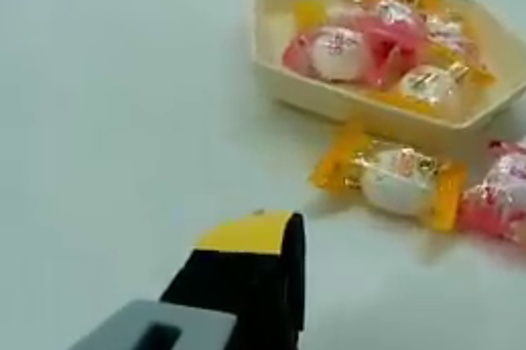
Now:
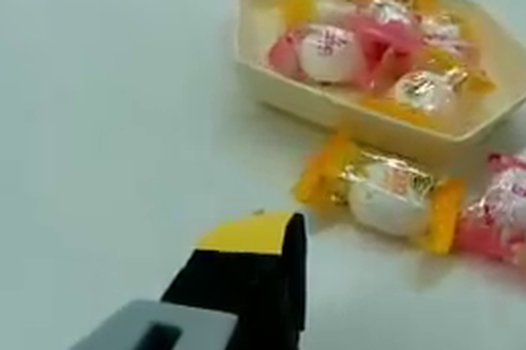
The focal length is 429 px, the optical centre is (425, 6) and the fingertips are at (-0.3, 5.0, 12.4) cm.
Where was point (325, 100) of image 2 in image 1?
[338, 95]
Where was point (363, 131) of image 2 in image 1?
[373, 122]
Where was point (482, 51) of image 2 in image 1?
[482, 47]
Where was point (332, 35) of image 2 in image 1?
[341, 36]
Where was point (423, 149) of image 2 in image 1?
[428, 136]
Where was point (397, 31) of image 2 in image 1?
[402, 30]
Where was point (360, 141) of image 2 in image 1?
[370, 131]
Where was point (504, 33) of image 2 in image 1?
[504, 30]
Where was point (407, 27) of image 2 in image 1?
[411, 26]
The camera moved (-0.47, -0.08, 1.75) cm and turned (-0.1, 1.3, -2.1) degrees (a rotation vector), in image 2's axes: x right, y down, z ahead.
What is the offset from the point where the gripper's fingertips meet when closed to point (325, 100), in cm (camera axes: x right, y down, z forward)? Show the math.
Match in image 1: (338, 95)
Lens distortion: small
With the camera's turn undone = (338, 95) rotated by (0.1, -1.3, 2.1) degrees = (325, 91)
Shift in y = 91 - 100 = -9 px, too small to triangulate
Depth ≈ 18.9 cm
Right of the camera ≈ -4.5 cm
Down from the camera ≈ 4.3 cm
From the fingertips = (right, down, depth) - fingertips = (-4.5, 4.3, 18.9) - (-0.3, 5.0, 12.4) = (-4.2, -0.7, 6.5) cm
Would closing now pinch that exact spot? no
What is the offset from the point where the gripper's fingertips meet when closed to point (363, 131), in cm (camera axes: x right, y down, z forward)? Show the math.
Match in image 1: (373, 122)
Lens distortion: small
With the camera's turn undone = (373, 122) rotated by (0.1, -1.3, 2.1) degrees = (359, 119)
Shift in y = 119 - 131 = -12 px
Pixels from centre = 119 - 6 = 113 px
Depth = (focal length * move down - pixels from centre * move ahead) / shift = (429 * (-0.08) - 113 * 1.75) / (-12) = (-34.32 - 197.75) / (-12) = -232.07 / (-12) = 19.3 cm
Right of the camera ≈ -2.9 cm
Down from the camera ≈ 5.8 cm
From the fingertips = (right, down, depth) - fingertips = (-2.9, 5.8, 19.3) - (-0.3, 5.0, 12.4) = (-2.6, 0.8, 6.9) cm
Would closing now pinch that exact spot? no
